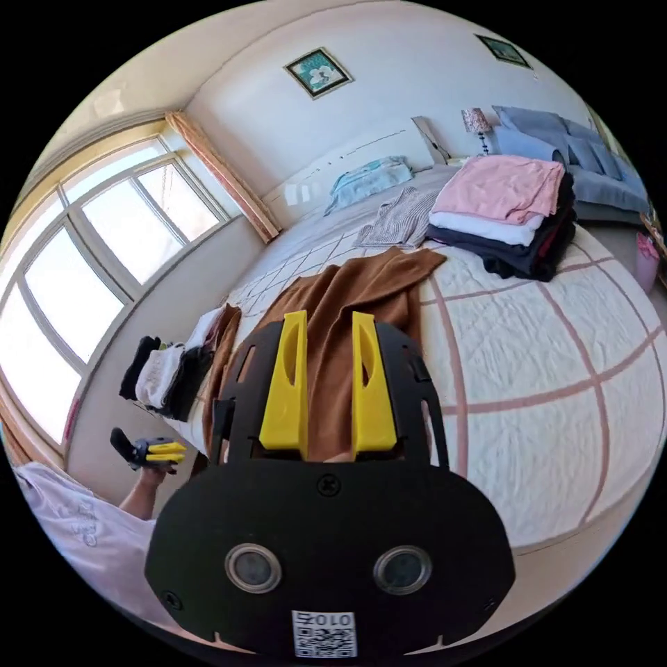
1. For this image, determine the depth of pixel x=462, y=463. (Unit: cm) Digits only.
16.2
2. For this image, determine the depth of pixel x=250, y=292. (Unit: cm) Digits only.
108.1
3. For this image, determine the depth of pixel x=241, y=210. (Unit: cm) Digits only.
176.9
